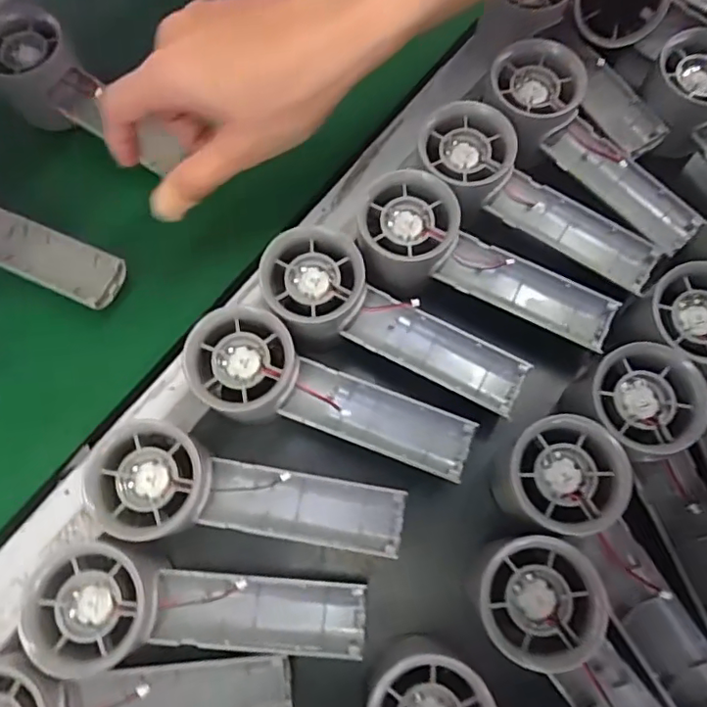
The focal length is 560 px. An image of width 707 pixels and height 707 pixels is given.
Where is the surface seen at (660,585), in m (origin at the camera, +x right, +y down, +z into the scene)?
(0.152, 0.115, 0.279)

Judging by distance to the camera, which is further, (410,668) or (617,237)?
(617,237)

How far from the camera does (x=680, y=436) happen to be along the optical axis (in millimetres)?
285

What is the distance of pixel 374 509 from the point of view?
301 millimetres

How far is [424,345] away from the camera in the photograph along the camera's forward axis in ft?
1.078

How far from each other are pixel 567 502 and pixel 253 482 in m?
0.162

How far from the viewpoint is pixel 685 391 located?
0.955ft

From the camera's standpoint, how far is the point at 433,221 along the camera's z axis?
0.324 meters

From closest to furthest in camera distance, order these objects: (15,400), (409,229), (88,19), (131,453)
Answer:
(131,453), (409,229), (15,400), (88,19)

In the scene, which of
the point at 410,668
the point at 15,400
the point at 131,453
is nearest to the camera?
the point at 410,668

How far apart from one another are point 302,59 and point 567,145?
200 mm

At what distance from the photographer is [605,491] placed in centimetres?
28.0

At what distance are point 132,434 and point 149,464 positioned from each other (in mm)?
18

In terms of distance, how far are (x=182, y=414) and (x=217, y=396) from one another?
59 millimetres

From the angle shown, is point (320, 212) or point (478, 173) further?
point (320, 212)

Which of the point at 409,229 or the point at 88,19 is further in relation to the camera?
the point at 88,19

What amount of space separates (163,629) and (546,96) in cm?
37.4

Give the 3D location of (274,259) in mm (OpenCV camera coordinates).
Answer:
(-44, -53, 316)

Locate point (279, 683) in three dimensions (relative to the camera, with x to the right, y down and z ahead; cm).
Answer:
(-3.7, 16.5, 28.2)

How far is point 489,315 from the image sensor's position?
0.345 meters

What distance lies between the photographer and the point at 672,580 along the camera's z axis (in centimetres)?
28.5

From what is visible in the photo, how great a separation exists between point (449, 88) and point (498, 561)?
0.323 m

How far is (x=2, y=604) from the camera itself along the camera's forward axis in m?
0.311
